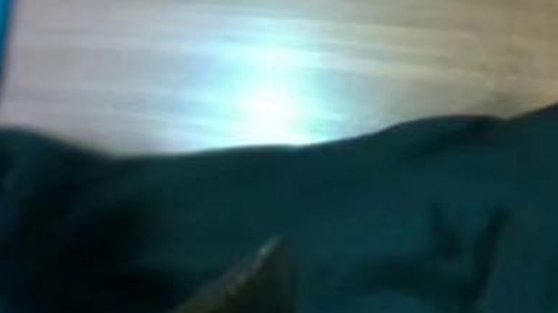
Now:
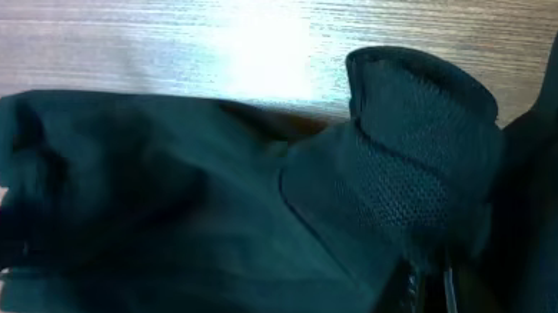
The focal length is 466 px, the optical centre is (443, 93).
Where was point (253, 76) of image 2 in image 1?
[272, 86]
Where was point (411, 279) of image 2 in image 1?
on the gripper
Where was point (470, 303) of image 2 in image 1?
on the gripper
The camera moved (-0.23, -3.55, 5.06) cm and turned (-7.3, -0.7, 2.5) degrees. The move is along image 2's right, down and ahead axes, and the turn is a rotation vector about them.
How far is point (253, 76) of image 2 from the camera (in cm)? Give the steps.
Same point in image 1: (272, 86)
Lens distortion: small
Without the rotation = (272, 86) rotated by (7.3, 0.7, -2.5) degrees = (275, 34)
Shift in y = 34 − 76 = -42 px
Pixels from centre = 34 − 93 = -59 px
Depth = (focal length × move down − pixels from centre × move ahead) ÷ shift = (466 × (-3.55) − (-59) × 5.06) ÷ (-42) = (-1654.3 − (-298.54)) ÷ (-42) = -1355.76 ÷ (-42) = 32.3 cm
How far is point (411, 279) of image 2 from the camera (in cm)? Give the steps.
Same point in image 1: it moves with the camera, so can't triangulate
Depth ≈ 7.3 cm
